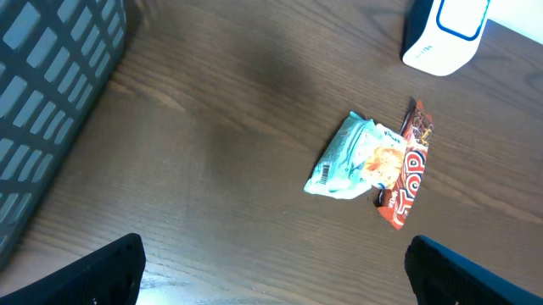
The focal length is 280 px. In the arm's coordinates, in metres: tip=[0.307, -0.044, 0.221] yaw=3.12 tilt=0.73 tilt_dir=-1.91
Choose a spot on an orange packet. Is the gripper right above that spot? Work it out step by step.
Orange packet: at (396, 198)
Spot straight below the gripper: (217, 226)
Gap right in the image ≈ 0.223 m
Gap up in the image ≈ 0.036 m
Image right, in the arm's axes = (cos(yaw), sin(yaw)) = (cos(3.12), sin(3.12)) = (-1.000, 0.022)
Image up, in the arm's axes = (-sin(yaw), cos(yaw)) = (-0.022, -1.000)
Move = gap right × image right + gap up × image up = 0.223 × (-1.000, 0.022) + 0.036 × (-0.022, -1.000) = (-0.224, -0.031) m
New position = tip + move = (0.307, -0.044) + (-0.224, -0.031) = (0.083, -0.075) m
Distance to move = √((-0.224)² + (-0.031)²) = 0.226 m
Lined up (within 0.02 m)? 0.226 ≥ 0.02, so no
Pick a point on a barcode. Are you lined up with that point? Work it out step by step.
Barcode: at (325, 165)
Spot straight below the gripper: (217, 226)
Gap right in the image ≈ 0.125 m
Gap up in the image ≈ 0.074 m
Image right, in the arm's axes = (cos(yaw), sin(yaw)) = (cos(3.12), sin(3.12)) = (-1.000, 0.022)
Image up, in the arm's axes = (-sin(yaw), cos(yaw)) = (-0.022, -1.000)
Move = gap right × image right + gap up × image up = 0.125 × (-1.000, 0.022) + 0.074 × (-0.022, -1.000) = (-0.127, -0.071) m
New position = tip + move = (0.307, -0.044) + (-0.127, -0.071) = (0.180, -0.115) m
Distance to move = √((-0.127)² + (-0.071)²) = 0.145 m
Lined up (within 0.02 m)? 0.145 ≥ 0.02, so no
